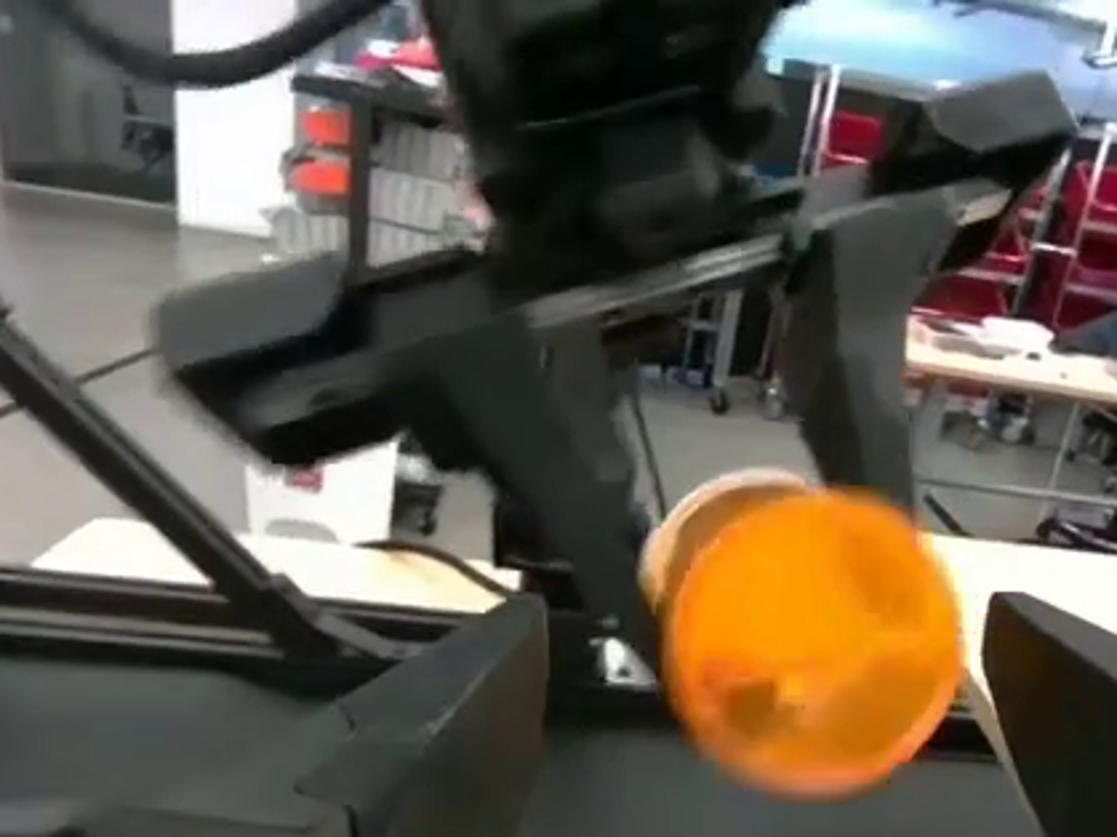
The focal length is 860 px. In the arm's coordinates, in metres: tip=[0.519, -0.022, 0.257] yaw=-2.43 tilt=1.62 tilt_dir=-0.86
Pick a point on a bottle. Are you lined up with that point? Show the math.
Bottle: pixel (809, 643)
Where the gripper would land if it went straight down: (749, 701)
Gap right in the image ~ 0.007 m
Gap up in the image ~ 0.005 m
Image right, in the arm's axes = (cos(yaw), sin(yaw)) = (cos(-2.43), sin(-2.43)) = (-0.757, -0.653)
Image up, in the arm's axes = (-sin(yaw), cos(yaw)) = (0.653, -0.757)
Move = gap right * image right + gap up * image up = 0.007 * (-0.757, -0.653) + 0.005 * (0.653, -0.757) = (-0.002, -0.008) m
New position = tip + move = (0.519, -0.022) + (-0.002, -0.008) = (0.517, -0.030) m
Distance to move = sqrt((-0.002)**2 + (-0.008)**2) = 0.008 m
Lined up (within 0.02 m)? 0.008 < 0.02, so yes
